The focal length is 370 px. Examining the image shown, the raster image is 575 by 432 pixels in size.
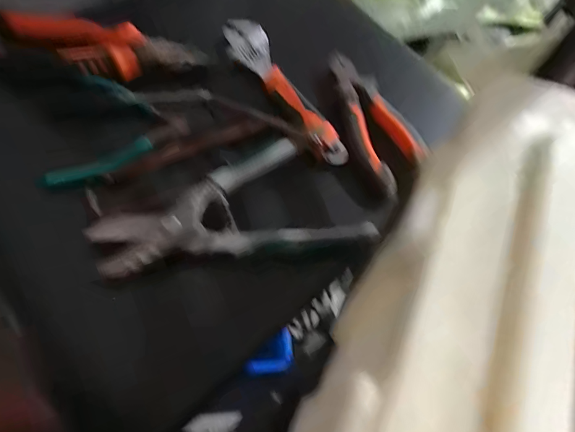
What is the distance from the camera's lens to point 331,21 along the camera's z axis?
26.29 inches

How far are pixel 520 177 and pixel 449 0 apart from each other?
67.0cm

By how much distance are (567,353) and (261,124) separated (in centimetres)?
26.8

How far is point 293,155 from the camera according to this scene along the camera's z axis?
298 millimetres

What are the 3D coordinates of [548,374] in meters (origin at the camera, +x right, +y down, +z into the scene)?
(0.065, 0.039, 0.093)

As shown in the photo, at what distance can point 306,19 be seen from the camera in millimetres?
631

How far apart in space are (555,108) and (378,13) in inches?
21.68

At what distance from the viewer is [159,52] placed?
0.344 metres

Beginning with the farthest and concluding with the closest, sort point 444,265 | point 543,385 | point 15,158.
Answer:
1. point 15,158
2. point 444,265
3. point 543,385

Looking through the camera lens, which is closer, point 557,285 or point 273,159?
point 557,285

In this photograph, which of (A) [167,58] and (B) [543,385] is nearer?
(B) [543,385]

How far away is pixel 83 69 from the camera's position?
1.095 ft

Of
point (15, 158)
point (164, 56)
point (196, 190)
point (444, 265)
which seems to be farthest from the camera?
point (15, 158)

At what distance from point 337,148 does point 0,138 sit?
0.422 meters

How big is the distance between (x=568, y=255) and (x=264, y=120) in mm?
250

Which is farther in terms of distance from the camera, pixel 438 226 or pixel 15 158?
pixel 15 158

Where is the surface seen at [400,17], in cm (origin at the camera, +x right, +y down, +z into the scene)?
(18.8, -33.0, 62.1)

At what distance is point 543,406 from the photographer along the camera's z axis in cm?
8.9

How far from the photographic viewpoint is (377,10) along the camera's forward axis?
1.993 feet

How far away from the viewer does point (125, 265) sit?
0.807ft

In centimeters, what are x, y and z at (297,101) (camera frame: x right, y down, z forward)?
(0.9, -9.8, 31.7)

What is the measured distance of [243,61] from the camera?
358mm
